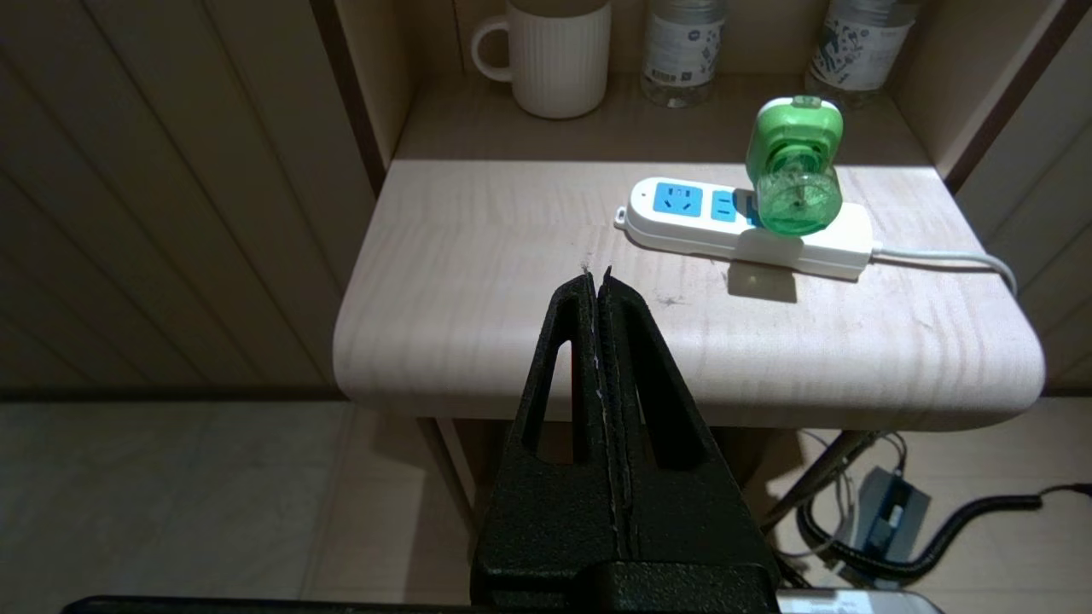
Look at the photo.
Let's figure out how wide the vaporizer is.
5.1 cm
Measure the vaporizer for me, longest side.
8.3 cm
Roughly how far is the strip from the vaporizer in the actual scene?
8.6 cm
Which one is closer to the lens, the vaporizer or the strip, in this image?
the vaporizer
